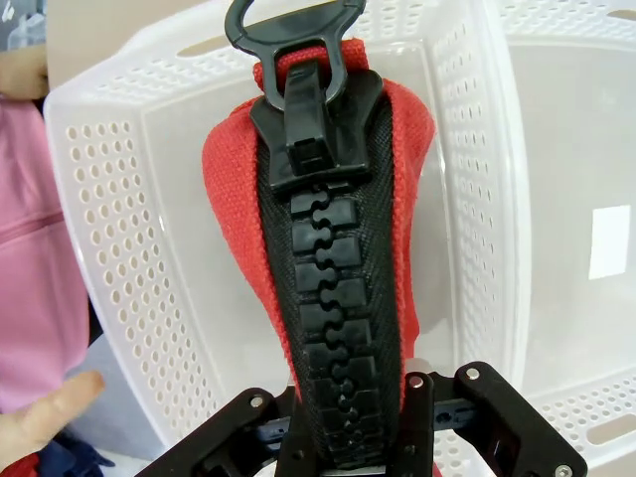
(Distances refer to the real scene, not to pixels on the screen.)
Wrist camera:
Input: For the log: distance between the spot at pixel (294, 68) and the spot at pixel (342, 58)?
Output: 0.5 inches.
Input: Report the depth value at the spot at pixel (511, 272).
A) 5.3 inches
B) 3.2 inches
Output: A) 5.3 inches
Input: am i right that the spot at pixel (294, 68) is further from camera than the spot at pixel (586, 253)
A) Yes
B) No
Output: B) No
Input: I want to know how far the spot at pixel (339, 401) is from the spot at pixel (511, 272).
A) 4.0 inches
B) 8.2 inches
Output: A) 4.0 inches
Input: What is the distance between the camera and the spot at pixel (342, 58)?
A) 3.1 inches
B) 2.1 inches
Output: A) 3.1 inches
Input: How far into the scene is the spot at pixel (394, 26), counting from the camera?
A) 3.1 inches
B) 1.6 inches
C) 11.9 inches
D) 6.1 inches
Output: D) 6.1 inches
